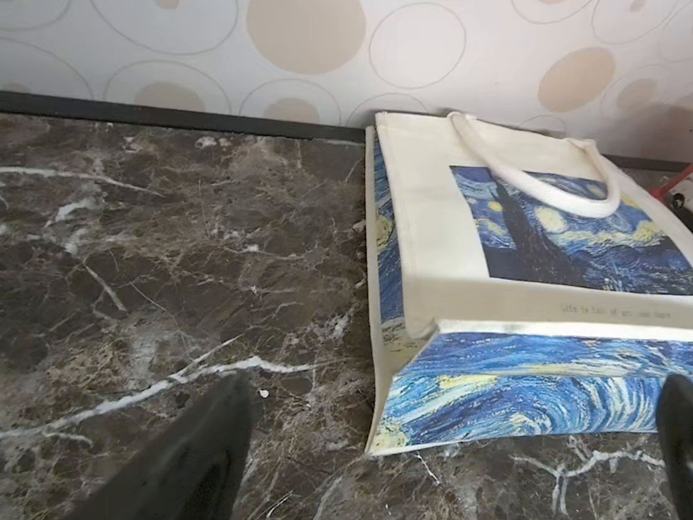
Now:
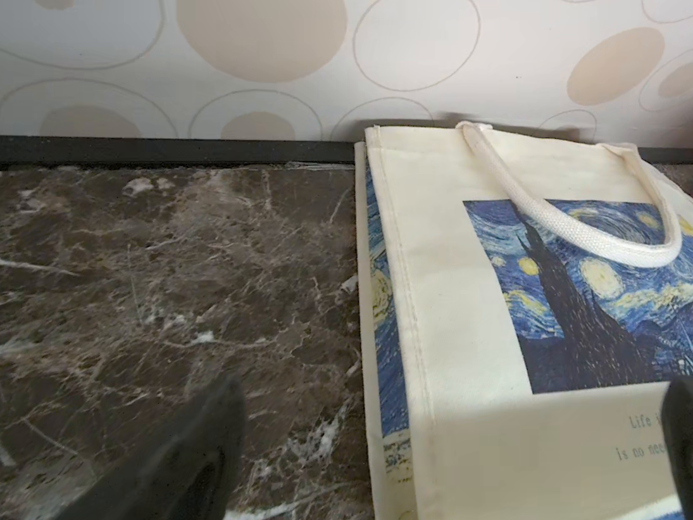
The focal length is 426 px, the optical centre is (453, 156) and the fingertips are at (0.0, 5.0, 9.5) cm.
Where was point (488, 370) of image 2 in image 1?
[458, 259]
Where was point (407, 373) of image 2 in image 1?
[402, 254]
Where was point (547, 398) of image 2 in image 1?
[499, 280]
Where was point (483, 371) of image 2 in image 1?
[455, 259]
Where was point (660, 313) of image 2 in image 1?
[594, 247]
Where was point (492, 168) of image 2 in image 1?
[474, 145]
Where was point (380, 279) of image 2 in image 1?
[383, 221]
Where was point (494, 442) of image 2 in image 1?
[459, 296]
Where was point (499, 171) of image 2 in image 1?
[479, 147]
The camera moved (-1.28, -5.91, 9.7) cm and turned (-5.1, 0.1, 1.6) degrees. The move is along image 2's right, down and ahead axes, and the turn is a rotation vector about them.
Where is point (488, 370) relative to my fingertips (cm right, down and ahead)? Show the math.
Match in image 1: (458, 259)
Lens distortion: small
Without the rotation = (458, 259) rotated by (5.1, -0.1, -1.6) degrees = (459, 219)
Parallax in y = 219 − 370 = -151 px
Pixels from centre = 219 − 156 = 63 px
Depth = (focal length × move down − pixels from centre × move ahead) / parallax = (426 × (-5.91) − 63 × 9.7) / (-151) = (-2517.66 − 611.1) / (-151) = -3128.76 / (-151) = 20.7 cm
Right of the camera ≈ 1.7 cm
Down from the camera ≈ 9.8 cm
From the fingertips = (right, down, depth) − fingertips = (1.7, 9.8, 20.7) − (0.0, 5.0, 9.5) = (1.7, 4.8, 11.2) cm
If I closed now, would that point be between the fingertips? no
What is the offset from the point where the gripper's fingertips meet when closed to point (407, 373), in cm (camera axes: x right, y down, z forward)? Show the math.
Match in image 1: (402, 254)
Lens distortion: small
Without the rotation = (402, 254) rotated by (5.1, -0.1, -1.6) degrees = (404, 216)
Parallax in y = 216 − 373 = -157 px
Pixels from centre = 216 − 156 = 60 px
Depth = (focal length × move down − pixels from centre × move ahead) / parallax = (426 × (-5.91) − 60 × 9.7) / (-157) = (-2517.66 − 582) / (-157) = -3099.66 / (-157) = 19.7 cm
Right of the camera ≈ -2.1 cm
Down from the camera ≈ 9.4 cm
From the fingertips = (right, down, depth) − fingertips = (-2.1, 9.4, 19.7) − (0.0, 5.0, 9.5) = (-2.1, 4.4, 10.2) cm
If I closed now, would that point be between the fingertips? no
